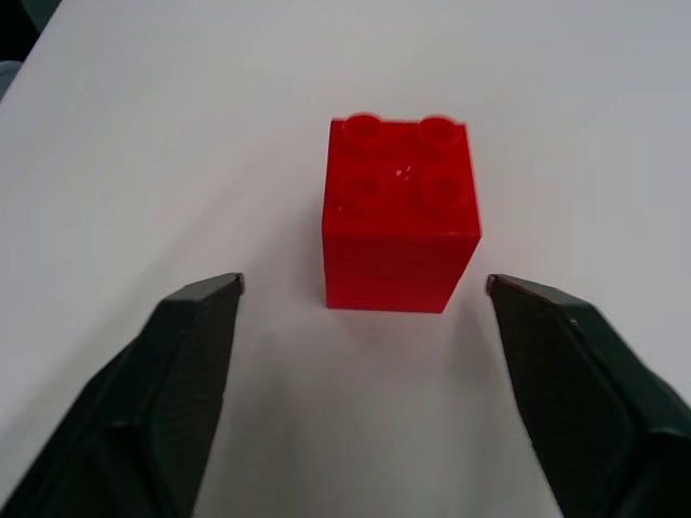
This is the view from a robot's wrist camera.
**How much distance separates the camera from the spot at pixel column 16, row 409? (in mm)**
104 mm

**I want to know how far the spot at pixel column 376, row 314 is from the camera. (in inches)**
4.6 in

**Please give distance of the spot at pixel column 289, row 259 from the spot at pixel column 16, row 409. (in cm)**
7.7 cm

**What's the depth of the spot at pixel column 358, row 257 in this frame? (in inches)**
3.8 in

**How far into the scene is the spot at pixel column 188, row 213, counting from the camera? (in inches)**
5.2 in

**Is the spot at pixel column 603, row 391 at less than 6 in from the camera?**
yes

